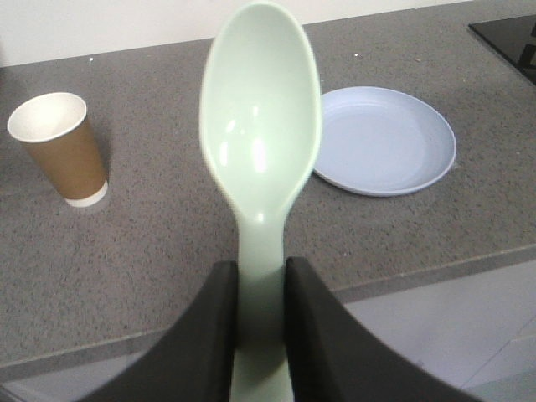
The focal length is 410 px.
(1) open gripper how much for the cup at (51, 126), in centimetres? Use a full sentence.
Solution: Measured across, the cup at (51, 126) comes to 7.2 centimetres.
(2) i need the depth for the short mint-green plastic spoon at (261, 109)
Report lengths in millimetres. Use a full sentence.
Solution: Looking through the camera, the short mint-green plastic spoon at (261, 109) is about 136 millimetres away.
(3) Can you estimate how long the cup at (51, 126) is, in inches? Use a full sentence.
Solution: The actual length of the cup at (51, 126) is close to 5.6 inches.
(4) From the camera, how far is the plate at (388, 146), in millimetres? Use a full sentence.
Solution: The plate at (388, 146) is at a depth of 601 millimetres.
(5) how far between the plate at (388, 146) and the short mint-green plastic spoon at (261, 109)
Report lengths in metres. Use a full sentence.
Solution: The Euclidean distance from the plate at (388, 146) to the short mint-green plastic spoon at (261, 109) measures 0.501 metres.
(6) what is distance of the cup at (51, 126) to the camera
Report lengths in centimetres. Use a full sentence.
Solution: In camera coordinates, the cup at (51, 126) has a depth of 52.3 centimetres.
